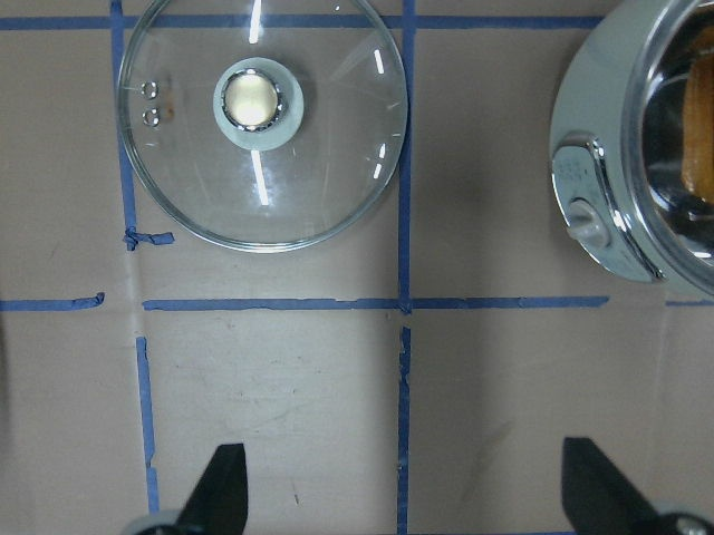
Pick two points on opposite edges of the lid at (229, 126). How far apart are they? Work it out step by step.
Physical span ≈ 23.9 cm
Edges: (118, 126), (404, 126)
Span in the image = 404 - 118 = 286 px
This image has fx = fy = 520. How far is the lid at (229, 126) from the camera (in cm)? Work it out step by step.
Distance from the camera = focal length * physical span / span in the image = 520 * 23.9 / 286 = 43.5 cm
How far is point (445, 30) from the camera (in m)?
0.425
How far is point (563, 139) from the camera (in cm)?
37.6
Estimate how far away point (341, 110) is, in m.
0.436
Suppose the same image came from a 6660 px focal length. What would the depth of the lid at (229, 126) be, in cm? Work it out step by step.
Distance from the camera = focal length * physical span / span in the image = 6660 * 23.9 / 286 = 556.6 cm
